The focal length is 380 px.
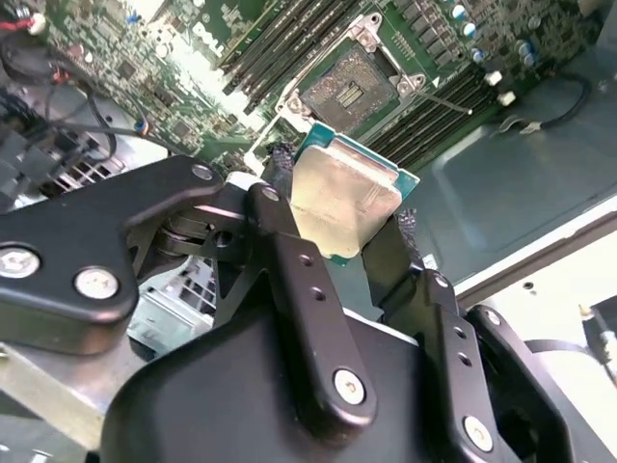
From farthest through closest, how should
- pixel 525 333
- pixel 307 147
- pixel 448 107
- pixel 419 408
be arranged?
pixel 525 333 → pixel 448 107 → pixel 307 147 → pixel 419 408

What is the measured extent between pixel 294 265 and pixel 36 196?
27.7 cm

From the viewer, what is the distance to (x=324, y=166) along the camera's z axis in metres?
0.136

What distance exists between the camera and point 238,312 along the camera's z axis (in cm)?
9.3

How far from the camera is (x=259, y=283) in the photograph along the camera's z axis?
8.9cm

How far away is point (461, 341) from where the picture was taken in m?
0.090

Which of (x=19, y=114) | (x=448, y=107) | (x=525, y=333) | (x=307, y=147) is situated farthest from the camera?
(x=525, y=333)

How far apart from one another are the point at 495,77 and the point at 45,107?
34.3 centimetres

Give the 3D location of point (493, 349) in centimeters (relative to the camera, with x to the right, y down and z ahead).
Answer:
(5.1, 3.3, 10.4)

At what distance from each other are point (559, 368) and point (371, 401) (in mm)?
355

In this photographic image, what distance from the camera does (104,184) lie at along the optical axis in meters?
0.082

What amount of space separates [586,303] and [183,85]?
19.39 inches

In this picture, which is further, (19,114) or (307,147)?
(19,114)

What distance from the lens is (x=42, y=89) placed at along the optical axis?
0.293m

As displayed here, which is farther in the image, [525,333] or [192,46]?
[525,333]

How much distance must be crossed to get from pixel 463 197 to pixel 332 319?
0.230 meters

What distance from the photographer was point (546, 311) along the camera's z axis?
37.1 centimetres

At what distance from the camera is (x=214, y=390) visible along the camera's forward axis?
0.058m

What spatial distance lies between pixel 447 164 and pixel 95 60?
0.289 m

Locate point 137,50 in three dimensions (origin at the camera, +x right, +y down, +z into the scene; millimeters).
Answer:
(-127, -134, 285)

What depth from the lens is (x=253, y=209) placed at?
10.3 centimetres

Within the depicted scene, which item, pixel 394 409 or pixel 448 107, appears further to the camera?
pixel 448 107

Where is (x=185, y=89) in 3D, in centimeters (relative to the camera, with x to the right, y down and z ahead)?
(-9.6, -11.1, 30.0)
